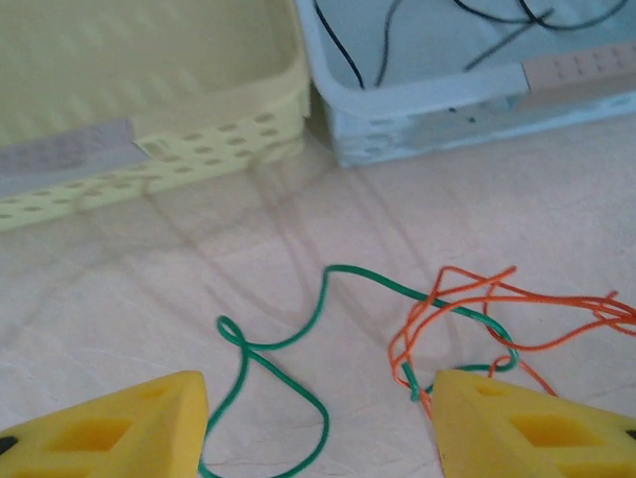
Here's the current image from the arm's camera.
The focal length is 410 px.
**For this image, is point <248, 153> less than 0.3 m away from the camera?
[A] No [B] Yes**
B

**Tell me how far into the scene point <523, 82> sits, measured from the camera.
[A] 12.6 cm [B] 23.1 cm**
A

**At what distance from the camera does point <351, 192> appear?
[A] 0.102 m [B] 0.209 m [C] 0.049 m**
B

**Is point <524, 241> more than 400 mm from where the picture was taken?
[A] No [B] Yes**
A

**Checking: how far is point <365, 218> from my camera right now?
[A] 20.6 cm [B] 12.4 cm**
A

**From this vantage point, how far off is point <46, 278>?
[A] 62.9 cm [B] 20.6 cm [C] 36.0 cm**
B

